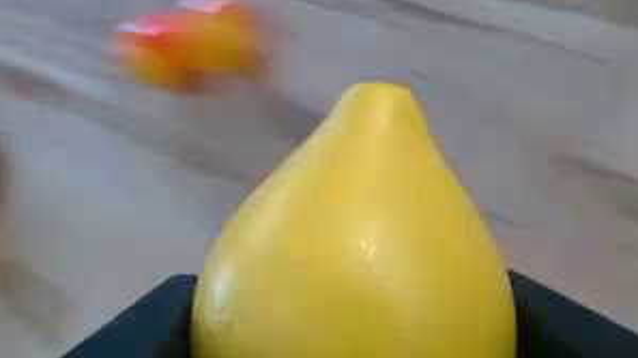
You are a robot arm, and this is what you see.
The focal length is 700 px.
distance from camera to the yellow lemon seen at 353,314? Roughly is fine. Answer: 0.08 m
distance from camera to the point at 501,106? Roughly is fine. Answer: 0.24 m
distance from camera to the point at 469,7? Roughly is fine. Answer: 0.25 m
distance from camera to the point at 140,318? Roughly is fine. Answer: 0.09 m
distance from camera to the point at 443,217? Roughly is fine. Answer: 0.09 m
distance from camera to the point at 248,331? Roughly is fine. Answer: 0.08 m
